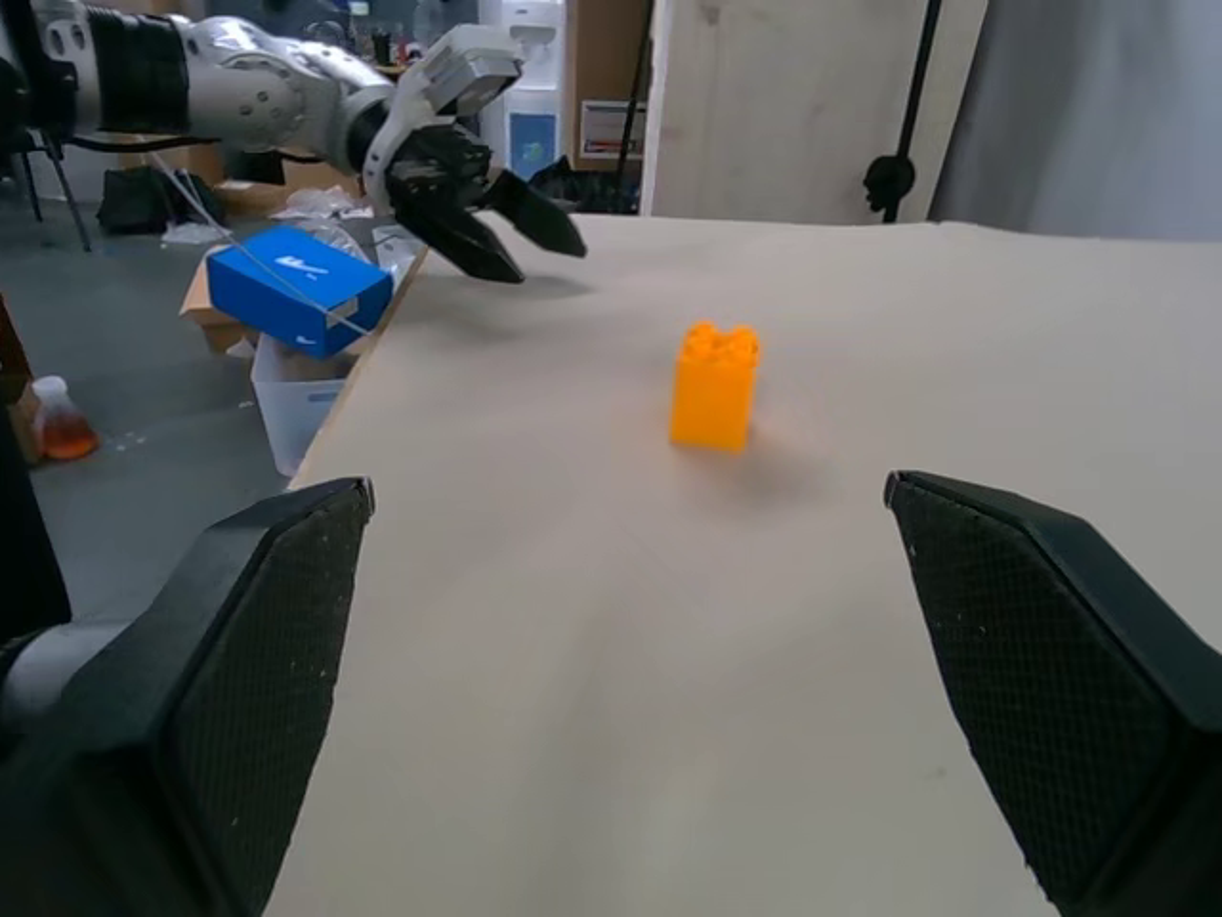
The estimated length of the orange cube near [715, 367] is 47 mm.
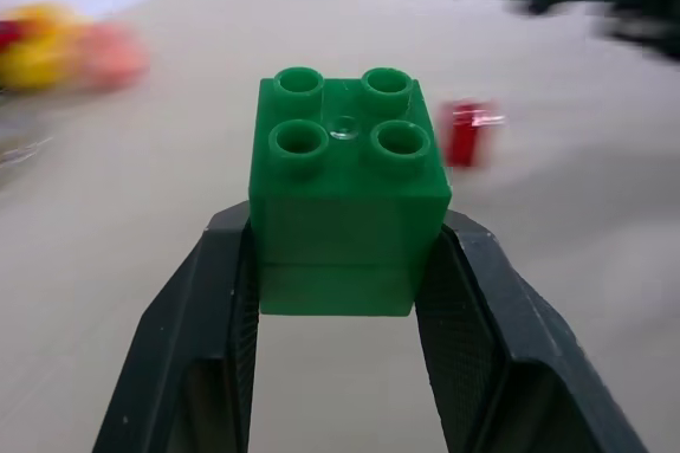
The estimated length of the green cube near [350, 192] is 48 mm.
